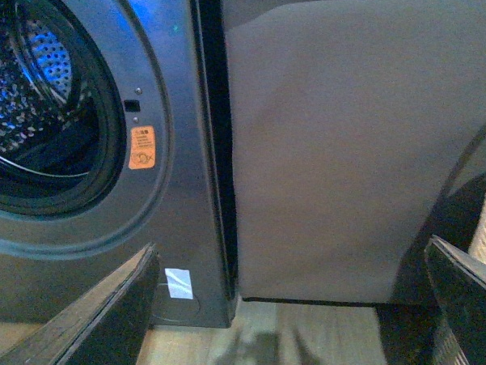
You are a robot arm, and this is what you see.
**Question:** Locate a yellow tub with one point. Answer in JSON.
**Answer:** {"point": null}

**Question:** Is the machine at (x=178, y=137) still farther away than 10 cm along the line the tool tip is pointing? Answer in JSON.
**Answer:** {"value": true}

